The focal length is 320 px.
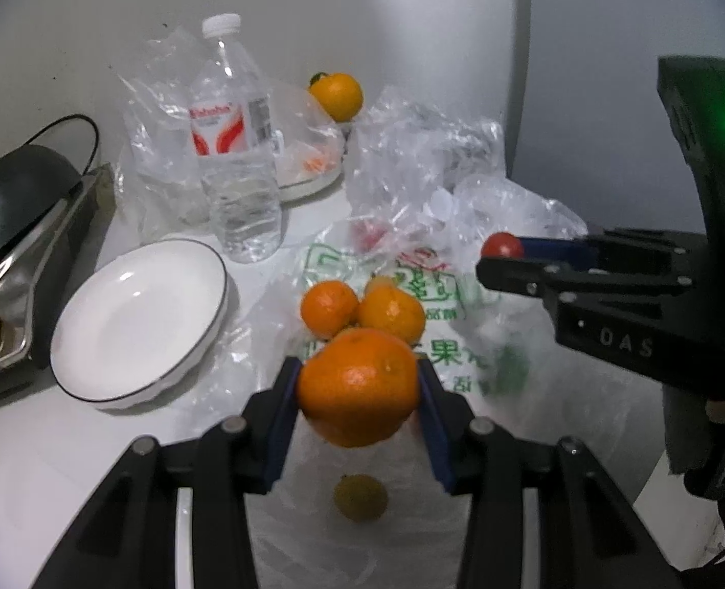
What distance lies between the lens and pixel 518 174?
58.2cm

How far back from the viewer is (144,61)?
0.232 meters

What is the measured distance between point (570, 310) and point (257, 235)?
256mm

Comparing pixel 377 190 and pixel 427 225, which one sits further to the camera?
pixel 377 190

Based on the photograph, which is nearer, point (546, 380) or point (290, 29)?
point (546, 380)

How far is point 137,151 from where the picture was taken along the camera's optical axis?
0.793 feet

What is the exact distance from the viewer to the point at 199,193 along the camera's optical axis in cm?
30.4

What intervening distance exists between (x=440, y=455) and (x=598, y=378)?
0.197 metres

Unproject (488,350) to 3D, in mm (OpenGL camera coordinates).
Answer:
(91, -41, -211)

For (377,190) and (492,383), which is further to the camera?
(377,190)

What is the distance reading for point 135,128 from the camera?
238 mm

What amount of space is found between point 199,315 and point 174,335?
2.6 cm

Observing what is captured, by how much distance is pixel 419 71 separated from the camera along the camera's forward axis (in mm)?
561

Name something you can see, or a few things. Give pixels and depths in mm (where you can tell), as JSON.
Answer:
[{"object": "stove", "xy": [35, 278]}, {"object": "water bottle", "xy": [235, 162]}, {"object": "empty white plate", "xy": [137, 316], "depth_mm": 223}]

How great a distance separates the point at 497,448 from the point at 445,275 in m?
0.207

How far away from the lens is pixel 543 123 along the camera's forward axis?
470 mm

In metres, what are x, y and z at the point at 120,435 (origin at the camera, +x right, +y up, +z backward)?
(-0.164, -0.098, -0.149)

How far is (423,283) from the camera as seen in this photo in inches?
10.31
